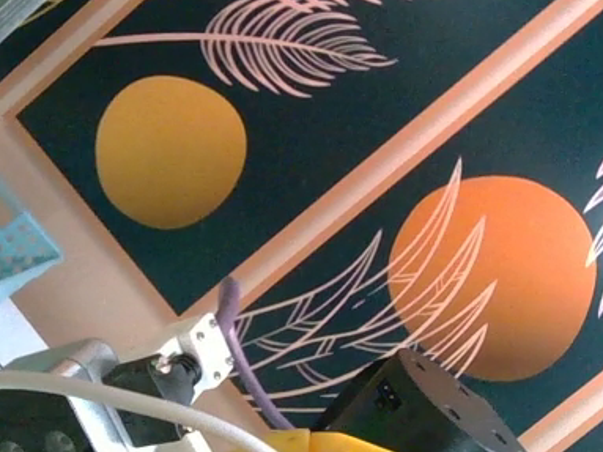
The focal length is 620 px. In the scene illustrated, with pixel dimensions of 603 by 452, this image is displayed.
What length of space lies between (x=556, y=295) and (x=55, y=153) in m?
0.596

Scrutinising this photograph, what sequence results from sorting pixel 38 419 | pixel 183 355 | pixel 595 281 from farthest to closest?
pixel 595 281 > pixel 183 355 > pixel 38 419

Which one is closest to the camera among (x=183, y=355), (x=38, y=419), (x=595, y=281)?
(x=38, y=419)

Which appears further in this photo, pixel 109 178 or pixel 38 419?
pixel 109 178

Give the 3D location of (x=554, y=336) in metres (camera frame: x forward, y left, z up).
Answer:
(0.691, -0.282, -0.123)

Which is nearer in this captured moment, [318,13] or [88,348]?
[88,348]

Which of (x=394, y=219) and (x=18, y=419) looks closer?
(x=18, y=419)

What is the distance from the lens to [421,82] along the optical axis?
0.699 meters

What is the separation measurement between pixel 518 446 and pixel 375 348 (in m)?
0.469

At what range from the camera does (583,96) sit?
68.6 centimetres

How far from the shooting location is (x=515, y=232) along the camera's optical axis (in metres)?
0.693

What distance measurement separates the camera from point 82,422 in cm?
16.2

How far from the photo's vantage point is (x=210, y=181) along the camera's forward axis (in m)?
0.718

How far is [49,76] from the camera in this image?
0.730 metres

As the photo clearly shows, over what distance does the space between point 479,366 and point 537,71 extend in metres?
0.333

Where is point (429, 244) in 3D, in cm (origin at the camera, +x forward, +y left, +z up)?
(70.1, -14.3, -2.1)

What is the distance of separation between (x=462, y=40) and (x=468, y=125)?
94mm

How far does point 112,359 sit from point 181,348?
2.2 centimetres

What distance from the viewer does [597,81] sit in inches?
26.94

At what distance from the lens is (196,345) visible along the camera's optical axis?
184 mm

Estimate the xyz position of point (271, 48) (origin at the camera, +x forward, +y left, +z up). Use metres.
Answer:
(0.711, 0.034, 0.202)

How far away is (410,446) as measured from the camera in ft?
0.692

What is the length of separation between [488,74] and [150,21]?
39.0cm
